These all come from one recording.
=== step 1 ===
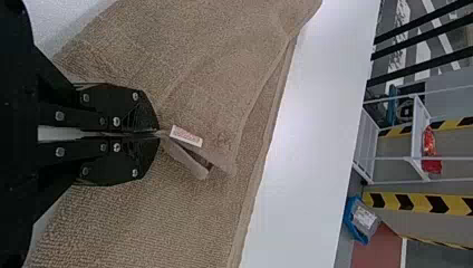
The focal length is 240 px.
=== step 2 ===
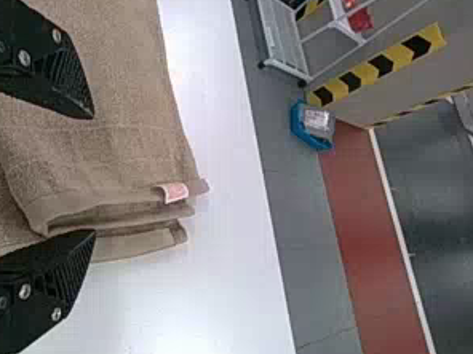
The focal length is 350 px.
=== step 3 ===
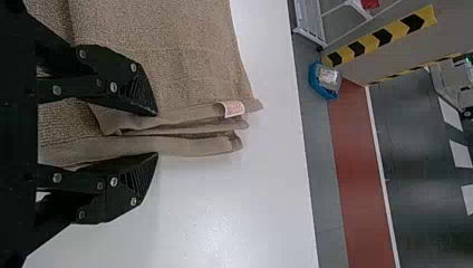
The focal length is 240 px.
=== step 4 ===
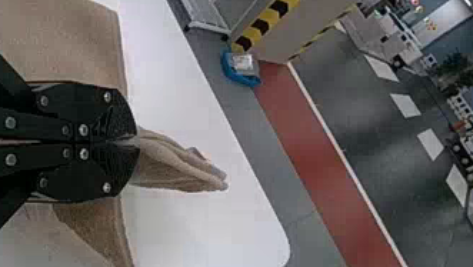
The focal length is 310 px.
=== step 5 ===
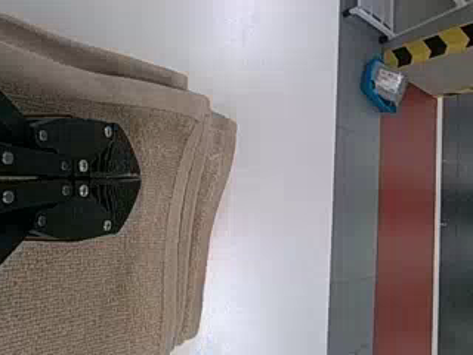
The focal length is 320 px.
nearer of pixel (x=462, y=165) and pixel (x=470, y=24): pixel (x=470, y=24)
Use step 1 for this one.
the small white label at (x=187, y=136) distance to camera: 20.4 centimetres
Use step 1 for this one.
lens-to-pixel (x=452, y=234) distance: 183.3 centimetres
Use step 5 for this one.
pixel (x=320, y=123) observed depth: 37.7 centimetres
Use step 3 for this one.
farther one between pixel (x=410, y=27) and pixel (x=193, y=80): pixel (x=410, y=27)
